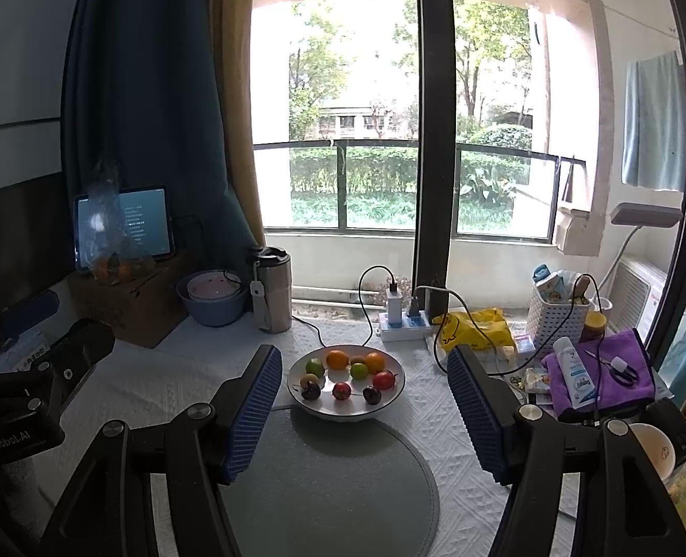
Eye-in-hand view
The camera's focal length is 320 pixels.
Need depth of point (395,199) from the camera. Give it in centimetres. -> The depth is 203 centimetres.
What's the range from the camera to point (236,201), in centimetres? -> That's 57 centimetres.
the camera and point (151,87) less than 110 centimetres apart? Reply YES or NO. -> YES.
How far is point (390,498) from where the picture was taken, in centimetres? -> Its depth is about 30 centimetres.
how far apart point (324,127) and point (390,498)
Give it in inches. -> Looks like 78 inches.
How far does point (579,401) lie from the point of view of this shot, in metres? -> I'd say 0.34 metres.
